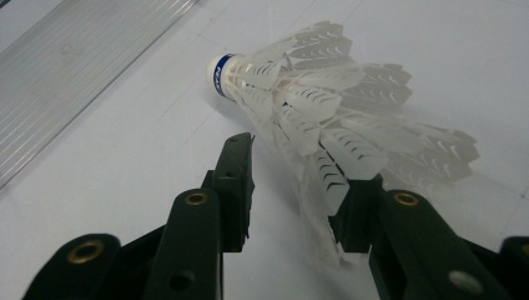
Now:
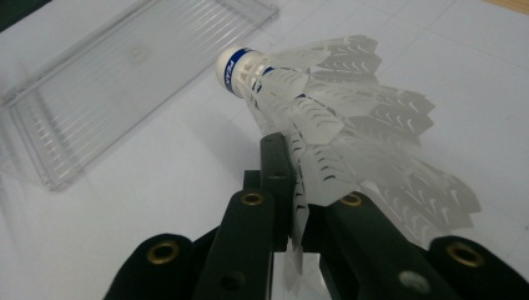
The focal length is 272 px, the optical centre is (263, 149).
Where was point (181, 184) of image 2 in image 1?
[111, 189]
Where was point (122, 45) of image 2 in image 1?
[54, 43]
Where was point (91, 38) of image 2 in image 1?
[22, 39]
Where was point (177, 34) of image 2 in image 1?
[111, 22]
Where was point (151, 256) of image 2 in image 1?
on the gripper
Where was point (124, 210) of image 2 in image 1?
[48, 227]
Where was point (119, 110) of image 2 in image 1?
[47, 114]
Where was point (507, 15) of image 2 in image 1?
out of view
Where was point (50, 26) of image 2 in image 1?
out of view
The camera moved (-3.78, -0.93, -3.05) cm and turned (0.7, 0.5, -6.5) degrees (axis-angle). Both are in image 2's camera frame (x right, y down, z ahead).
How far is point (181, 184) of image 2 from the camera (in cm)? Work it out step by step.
Match in image 1: (111, 189)
Lens distortion: small
Without the rotation = (111, 189) rotated by (-0.7, -0.5, 6.5) degrees = (104, 175)
Shift in x = 104 - 181 = -77 px
Pixels from centre = 104 - 263 = -159 px
Depth = (focal length × move right - pixels from centre × move ahead) / shift = (272 × (-3.78) - (-159) × (-3.05)) / (-77) = (-1028.16 - 484.95) / (-77) = -1513.11 / (-77) = 19.7 cm
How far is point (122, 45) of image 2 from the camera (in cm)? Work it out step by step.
Match in image 1: (54, 43)
Lens distortion: small
Without the rotation = (54, 43) rotated by (-0.7, -0.5, 6.5) degrees = (65, 23)
Shift in x = 65 - 122 = -57 px
Pixels from centre = 65 - 263 = -198 px
Depth = (focal length × move right - pixels from centre × move ahead) / shift = (272 × (-3.78) - (-198) × (-3.05)) / (-57) = (-1028.16 - 603.9) / (-57) = -1632.06 / (-57) = 28.6 cm
